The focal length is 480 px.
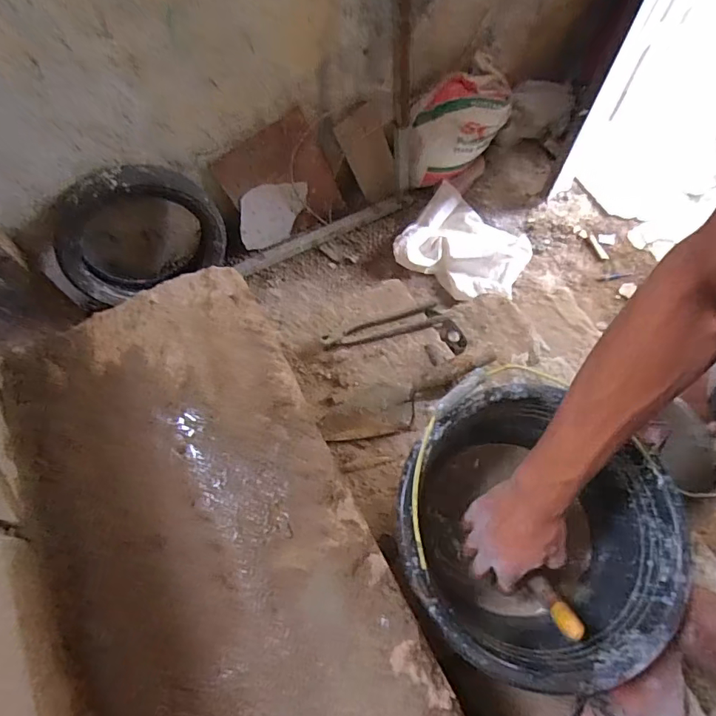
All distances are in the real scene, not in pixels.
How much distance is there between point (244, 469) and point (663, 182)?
6.549 ft

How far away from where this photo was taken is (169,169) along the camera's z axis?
1426 mm

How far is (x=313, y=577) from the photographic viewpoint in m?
0.437

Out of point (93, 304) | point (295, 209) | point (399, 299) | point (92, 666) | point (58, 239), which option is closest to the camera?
point (92, 666)

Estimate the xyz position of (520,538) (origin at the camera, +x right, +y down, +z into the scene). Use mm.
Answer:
(170, 189, 504)

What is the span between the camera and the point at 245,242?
5.585 ft

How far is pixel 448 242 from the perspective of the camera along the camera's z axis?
1.710 meters

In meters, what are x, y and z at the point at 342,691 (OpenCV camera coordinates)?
(-0.013, 0.279, 0.401)

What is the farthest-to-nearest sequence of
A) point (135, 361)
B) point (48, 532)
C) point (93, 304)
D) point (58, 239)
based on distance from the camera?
point (93, 304), point (58, 239), point (135, 361), point (48, 532)

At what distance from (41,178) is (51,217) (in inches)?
4.77

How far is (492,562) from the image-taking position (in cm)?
53.3

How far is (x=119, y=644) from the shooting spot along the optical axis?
1.367ft

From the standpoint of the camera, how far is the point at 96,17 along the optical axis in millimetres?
1067

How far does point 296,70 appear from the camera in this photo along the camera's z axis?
4.558 ft

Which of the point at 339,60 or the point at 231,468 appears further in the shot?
the point at 339,60

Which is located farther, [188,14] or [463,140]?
[463,140]

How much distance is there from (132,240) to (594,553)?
1574mm

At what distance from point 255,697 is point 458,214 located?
1.641 m

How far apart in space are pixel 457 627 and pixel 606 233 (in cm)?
167.0

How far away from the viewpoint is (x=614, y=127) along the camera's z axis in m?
1.708

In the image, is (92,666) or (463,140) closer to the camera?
(92,666)

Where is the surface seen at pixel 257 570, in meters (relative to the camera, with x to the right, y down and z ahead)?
(-0.092, 0.195, 0.440)

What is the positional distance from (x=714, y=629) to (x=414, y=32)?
1.702m
